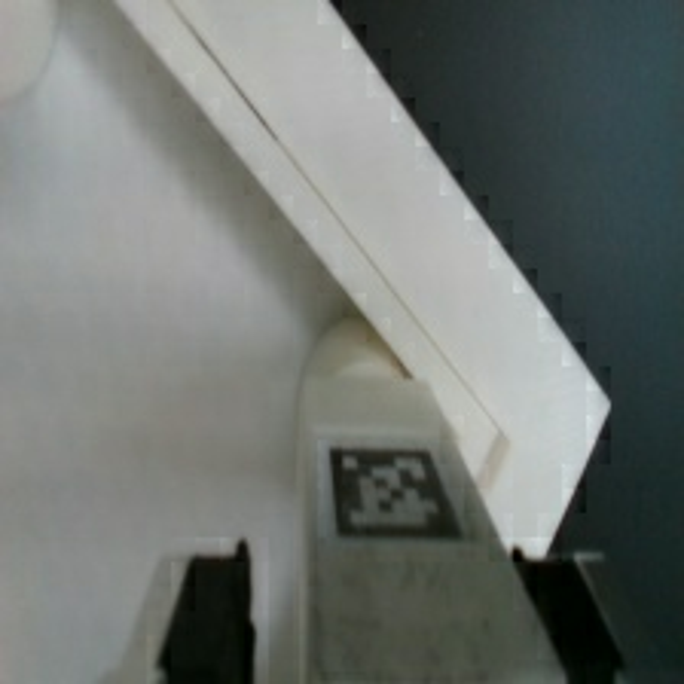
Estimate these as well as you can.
Which of pixel 386,398 or pixel 56,523 is the shorter distance from the camera?
pixel 386,398
Does pixel 389,120 lie beyond 5cm of the camera?
yes
Is it the case that pixel 416,316 is closer to the camera than pixel 569,129?
yes
What's the distance to pixel 102,44 from the camera position, in cm?
roughly 12.5cm
Distance, pixel 416,316 to pixel 389,120, in cm?
roughly 2.7cm
Please tell me the depth of pixel 520,429 as seen from the camera. (Unit: cm)
roughly 12.4cm
